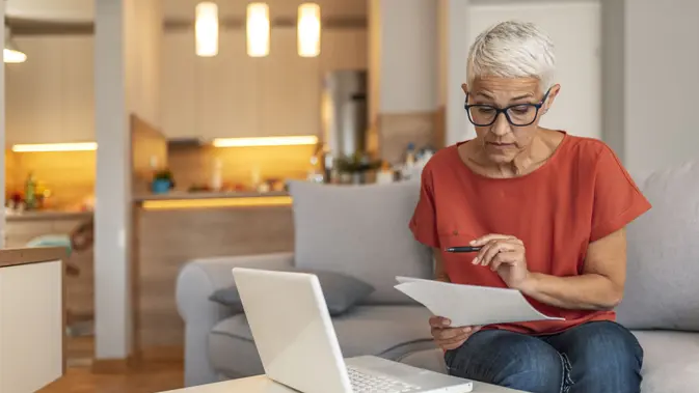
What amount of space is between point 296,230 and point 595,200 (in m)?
1.41

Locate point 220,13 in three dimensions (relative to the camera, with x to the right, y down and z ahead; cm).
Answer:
(-121, -172, 718)

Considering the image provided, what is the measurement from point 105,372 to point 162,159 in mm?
2210

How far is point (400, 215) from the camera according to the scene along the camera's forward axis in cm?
278

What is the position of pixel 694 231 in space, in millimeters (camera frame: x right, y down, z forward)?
(979, 100, 2168)

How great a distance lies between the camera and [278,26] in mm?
7255

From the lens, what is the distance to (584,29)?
203 inches

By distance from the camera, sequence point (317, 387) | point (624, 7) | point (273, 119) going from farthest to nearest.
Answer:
point (273, 119) > point (624, 7) > point (317, 387)

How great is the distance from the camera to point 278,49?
7251 mm

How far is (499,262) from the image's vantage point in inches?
60.9

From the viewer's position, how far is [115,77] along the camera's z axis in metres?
4.63

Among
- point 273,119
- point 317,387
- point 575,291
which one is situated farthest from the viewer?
point 273,119

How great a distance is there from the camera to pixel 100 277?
4.68 meters

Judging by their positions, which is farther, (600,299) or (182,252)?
(182,252)

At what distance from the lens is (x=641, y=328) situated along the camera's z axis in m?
2.23

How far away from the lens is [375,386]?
4.52 ft

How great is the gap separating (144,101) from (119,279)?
5.05ft

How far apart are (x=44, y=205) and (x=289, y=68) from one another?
2.63m

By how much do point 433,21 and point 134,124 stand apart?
2132 millimetres

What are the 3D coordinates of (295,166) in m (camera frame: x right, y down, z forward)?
(-0.53, -0.30, 7.55)

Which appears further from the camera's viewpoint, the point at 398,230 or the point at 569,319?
the point at 398,230

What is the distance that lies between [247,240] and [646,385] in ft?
12.1

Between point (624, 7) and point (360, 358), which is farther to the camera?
point (624, 7)
